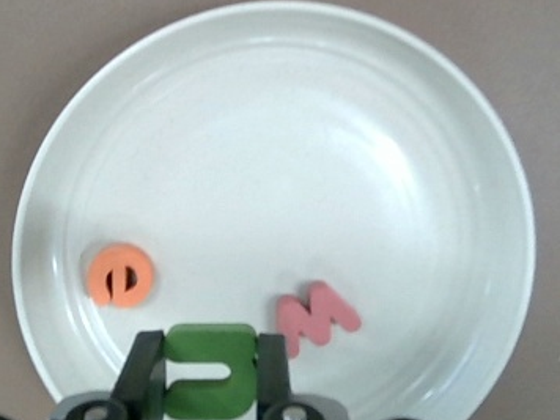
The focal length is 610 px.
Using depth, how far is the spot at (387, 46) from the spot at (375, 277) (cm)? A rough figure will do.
About 10 centimetres apart.
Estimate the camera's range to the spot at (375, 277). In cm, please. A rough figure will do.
Close to 26 centimetres.
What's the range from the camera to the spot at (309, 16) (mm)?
Depth: 215 millimetres.
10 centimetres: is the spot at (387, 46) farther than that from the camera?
Yep.
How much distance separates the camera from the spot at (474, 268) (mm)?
That's 255 millimetres.
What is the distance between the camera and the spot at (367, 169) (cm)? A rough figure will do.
25 centimetres from the camera.
